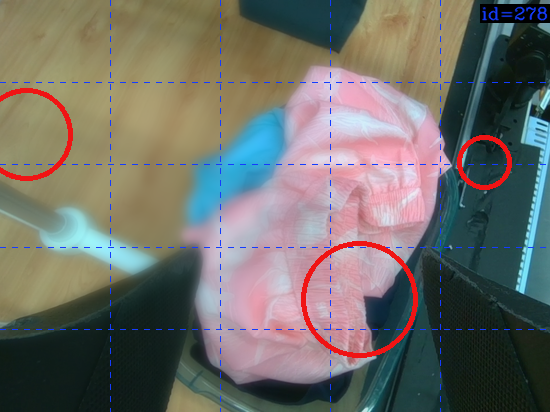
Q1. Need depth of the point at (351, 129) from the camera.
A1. About 386 millimeters.

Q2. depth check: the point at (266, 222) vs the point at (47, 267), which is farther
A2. The point at (47, 267).

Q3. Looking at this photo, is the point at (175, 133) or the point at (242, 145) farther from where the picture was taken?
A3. The point at (175, 133).

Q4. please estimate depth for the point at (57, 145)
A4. About 551 millimeters.

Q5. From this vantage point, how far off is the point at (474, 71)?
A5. About 561 millimeters.

